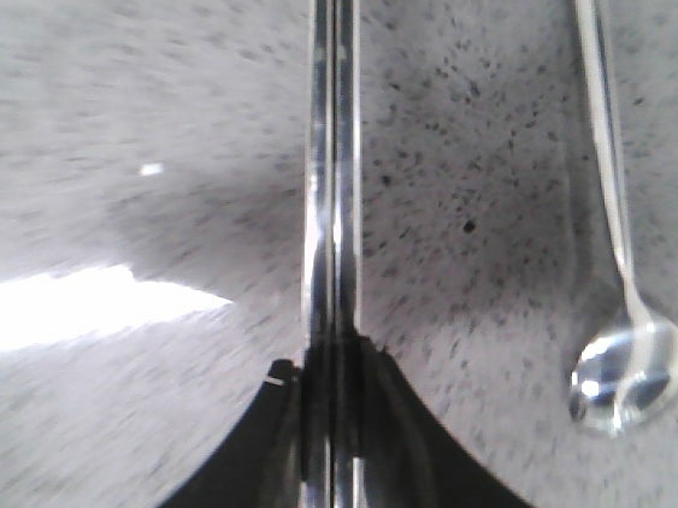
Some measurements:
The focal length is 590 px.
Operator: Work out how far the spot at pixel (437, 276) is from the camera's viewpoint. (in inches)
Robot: About 6.7 inches
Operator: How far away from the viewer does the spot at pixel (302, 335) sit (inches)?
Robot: About 6.7 inches
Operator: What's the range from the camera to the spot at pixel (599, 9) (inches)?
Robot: About 6.2 inches
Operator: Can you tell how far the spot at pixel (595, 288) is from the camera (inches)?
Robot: About 6.9 inches
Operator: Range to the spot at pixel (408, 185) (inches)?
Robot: About 6.4 inches
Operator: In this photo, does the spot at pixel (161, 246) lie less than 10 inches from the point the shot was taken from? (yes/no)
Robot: Yes
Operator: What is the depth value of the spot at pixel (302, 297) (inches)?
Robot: About 6.6 inches
